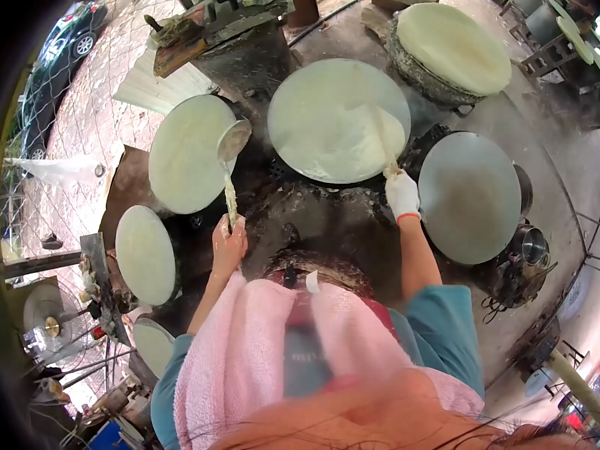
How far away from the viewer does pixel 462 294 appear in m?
0.34

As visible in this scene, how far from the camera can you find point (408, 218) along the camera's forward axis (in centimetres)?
44.7

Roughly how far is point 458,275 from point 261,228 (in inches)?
46.71

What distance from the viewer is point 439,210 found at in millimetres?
542

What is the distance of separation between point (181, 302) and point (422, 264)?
1016 millimetres

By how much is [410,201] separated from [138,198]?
1.79 m

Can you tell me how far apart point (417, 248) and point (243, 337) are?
0.37 m

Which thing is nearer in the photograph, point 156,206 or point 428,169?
point 428,169

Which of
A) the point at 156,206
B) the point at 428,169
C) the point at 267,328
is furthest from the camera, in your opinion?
the point at 156,206

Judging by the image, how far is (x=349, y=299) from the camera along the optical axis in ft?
0.80

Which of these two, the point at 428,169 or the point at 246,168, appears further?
the point at 246,168

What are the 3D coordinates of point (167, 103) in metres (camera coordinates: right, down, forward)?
(-0.719, -0.648, 0.953)

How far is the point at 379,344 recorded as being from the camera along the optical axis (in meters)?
0.18

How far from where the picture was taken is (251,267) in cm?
143.2

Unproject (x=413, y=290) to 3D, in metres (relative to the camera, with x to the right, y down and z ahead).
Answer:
(0.218, 0.126, 0.396)

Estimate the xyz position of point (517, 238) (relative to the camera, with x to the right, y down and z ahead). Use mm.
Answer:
(750, 31, 537)

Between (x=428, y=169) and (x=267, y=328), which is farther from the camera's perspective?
(x=428, y=169)

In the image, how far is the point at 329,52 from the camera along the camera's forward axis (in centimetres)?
124.9

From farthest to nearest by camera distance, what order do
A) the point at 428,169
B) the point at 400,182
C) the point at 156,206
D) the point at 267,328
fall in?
the point at 156,206
the point at 428,169
the point at 400,182
the point at 267,328

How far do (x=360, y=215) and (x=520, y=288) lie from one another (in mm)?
937

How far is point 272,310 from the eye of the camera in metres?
0.26

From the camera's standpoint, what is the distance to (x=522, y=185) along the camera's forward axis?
2.396ft

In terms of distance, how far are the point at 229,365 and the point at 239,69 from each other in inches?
33.66
